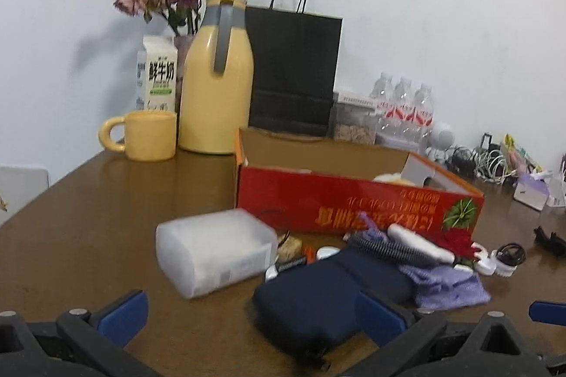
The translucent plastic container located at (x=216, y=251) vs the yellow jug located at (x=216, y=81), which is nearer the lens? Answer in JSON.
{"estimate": "translucent plastic container"}
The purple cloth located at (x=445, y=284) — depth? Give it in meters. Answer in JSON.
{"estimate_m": 0.238}
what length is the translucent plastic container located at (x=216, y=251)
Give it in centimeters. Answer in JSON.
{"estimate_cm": 10.1}
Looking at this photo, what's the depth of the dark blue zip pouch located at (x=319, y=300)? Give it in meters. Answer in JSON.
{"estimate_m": 0.208}
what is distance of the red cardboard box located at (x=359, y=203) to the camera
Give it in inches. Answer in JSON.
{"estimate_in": 13.4}
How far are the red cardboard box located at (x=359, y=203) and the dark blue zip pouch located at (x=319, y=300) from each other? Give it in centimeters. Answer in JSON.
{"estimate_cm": 16.4}
